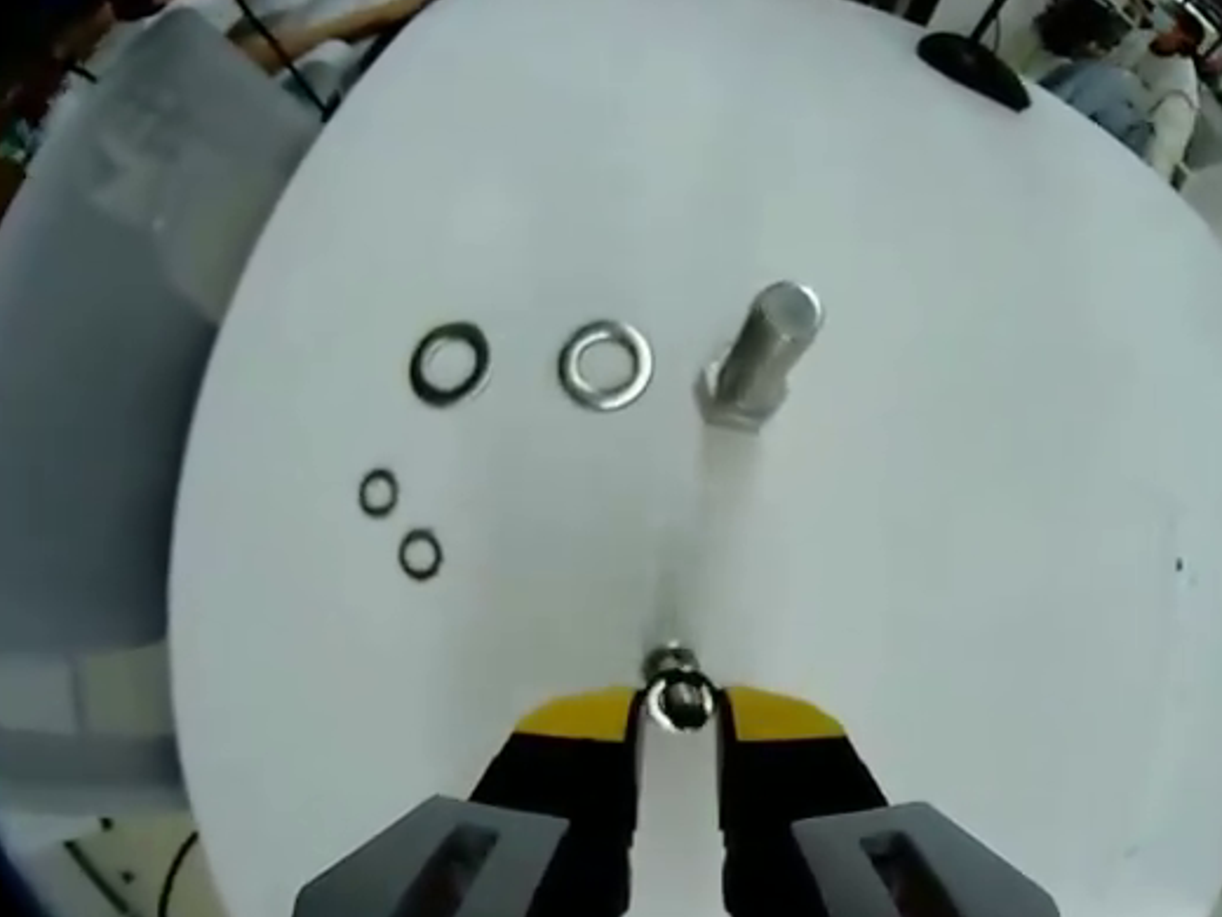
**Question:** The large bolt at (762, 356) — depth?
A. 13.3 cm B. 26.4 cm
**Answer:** A

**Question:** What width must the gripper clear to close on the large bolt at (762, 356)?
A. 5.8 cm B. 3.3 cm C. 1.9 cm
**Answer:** C

